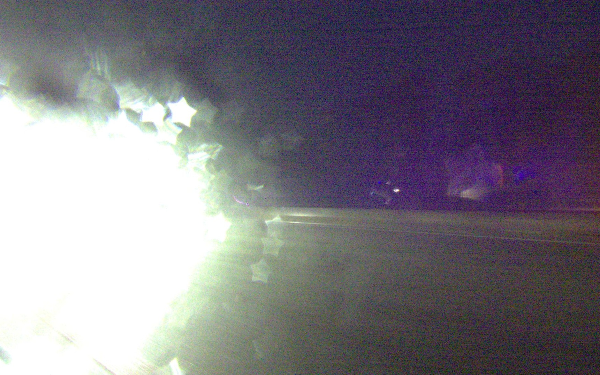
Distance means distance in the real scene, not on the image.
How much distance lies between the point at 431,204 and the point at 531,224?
128 inches

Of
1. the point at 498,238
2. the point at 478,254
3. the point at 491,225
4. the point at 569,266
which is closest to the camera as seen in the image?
the point at 569,266

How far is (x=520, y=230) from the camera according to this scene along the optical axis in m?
11.6

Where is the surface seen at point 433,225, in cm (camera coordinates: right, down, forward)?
(505, 142, 1343)

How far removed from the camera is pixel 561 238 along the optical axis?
35.6 ft

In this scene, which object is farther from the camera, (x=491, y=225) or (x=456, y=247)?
(x=491, y=225)

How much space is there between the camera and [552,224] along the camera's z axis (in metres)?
11.2

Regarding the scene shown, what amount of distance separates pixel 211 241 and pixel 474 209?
36.7ft

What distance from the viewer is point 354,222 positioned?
51.1 feet

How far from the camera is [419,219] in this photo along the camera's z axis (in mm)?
13806

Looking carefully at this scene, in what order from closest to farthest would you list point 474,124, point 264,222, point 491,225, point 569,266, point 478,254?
point 569,266, point 478,254, point 491,225, point 264,222, point 474,124

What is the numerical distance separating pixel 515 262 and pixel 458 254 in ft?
3.97

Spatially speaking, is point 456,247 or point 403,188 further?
point 403,188

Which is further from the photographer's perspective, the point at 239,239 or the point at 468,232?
the point at 468,232

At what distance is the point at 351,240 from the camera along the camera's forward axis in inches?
434

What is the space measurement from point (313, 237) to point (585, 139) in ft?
127

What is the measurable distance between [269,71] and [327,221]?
601 inches

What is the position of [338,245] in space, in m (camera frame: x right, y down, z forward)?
(1.08, 1.62, 10.09)

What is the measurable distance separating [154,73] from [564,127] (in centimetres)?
4855

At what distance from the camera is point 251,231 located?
46.0 ft

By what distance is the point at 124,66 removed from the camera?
1.27m

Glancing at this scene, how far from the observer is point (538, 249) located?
29.1 ft

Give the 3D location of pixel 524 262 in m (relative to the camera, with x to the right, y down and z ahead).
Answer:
(4.61, 1.51, 7.33)
